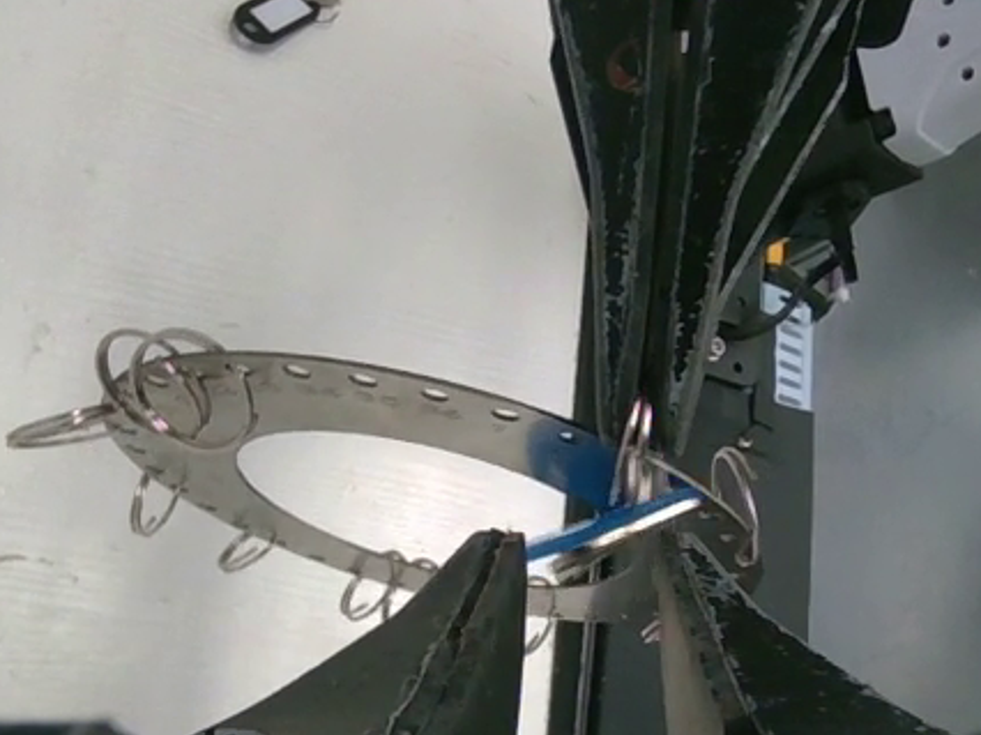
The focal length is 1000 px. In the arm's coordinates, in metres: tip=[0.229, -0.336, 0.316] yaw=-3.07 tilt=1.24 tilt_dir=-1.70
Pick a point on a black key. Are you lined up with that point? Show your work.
Black key: pixel (279, 14)
Where the gripper would land, going straight down: (207, 671)
Gap right in the image ≈ -0.008 m, ignoring height (the point only appears right of the landing spot because of the viewpoint)
Gap up in the image ≈ 0.294 m
Image right, in the arm's axes = (cos(yaw), sin(yaw)) = (cos(-3.07), sin(-3.07)) = (-0.997, -0.072)
Image up, in the arm's axes = (-sin(yaw), cos(yaw)) = (0.072, -0.997)
Move = gap right × image right + gap up × image up = -0.008 × (-0.997, -0.072) + 0.294 × (0.072, -0.997) = (0.029, -0.293) m
New position = tip + move = (0.229, -0.336) + (0.029, -0.293) = (0.258, -0.629) m
Length of the move = √(0.029² + (-0.293)²) = 0.294 m
Lined up (within 0.02 m)? 0.294 ≥ 0.02, so no
